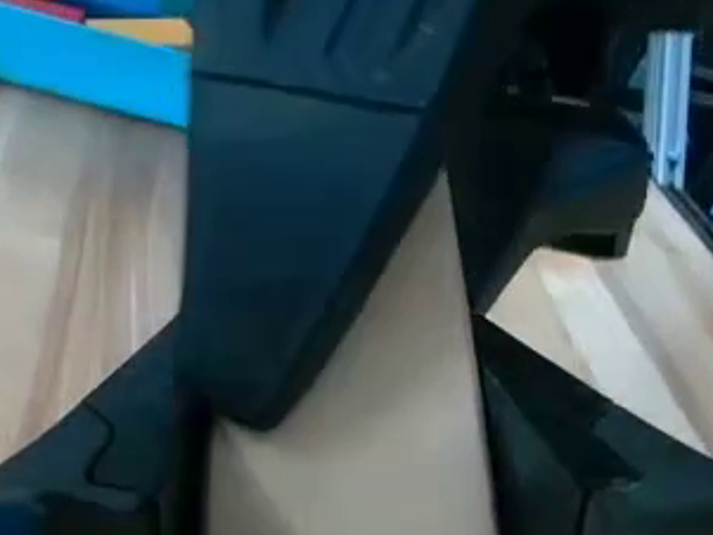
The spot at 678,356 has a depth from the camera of 39.2 centimetres.
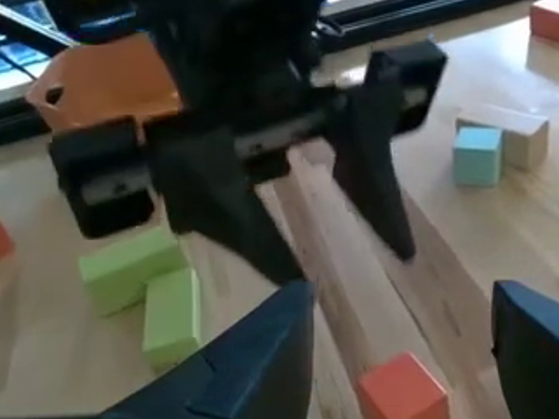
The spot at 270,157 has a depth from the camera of 27.0 centimetres.
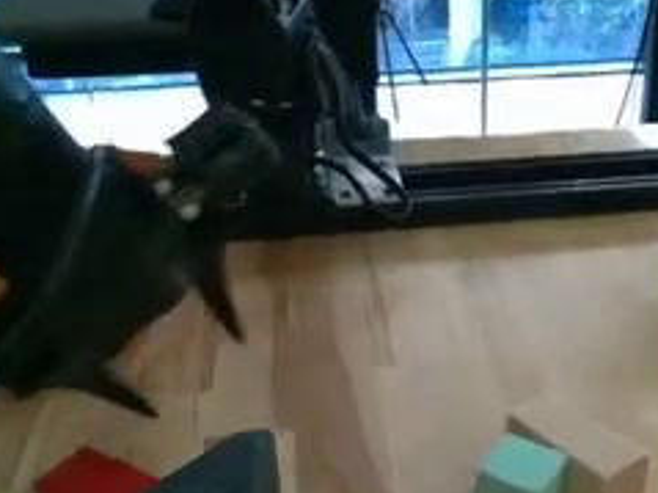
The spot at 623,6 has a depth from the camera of 333.2 centimetres.
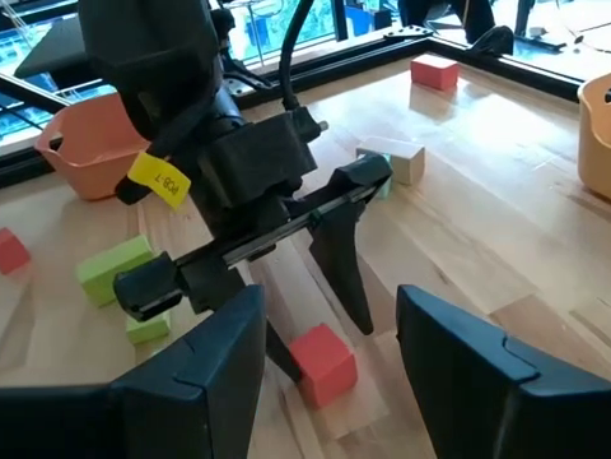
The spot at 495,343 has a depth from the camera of 7.2 centimetres.
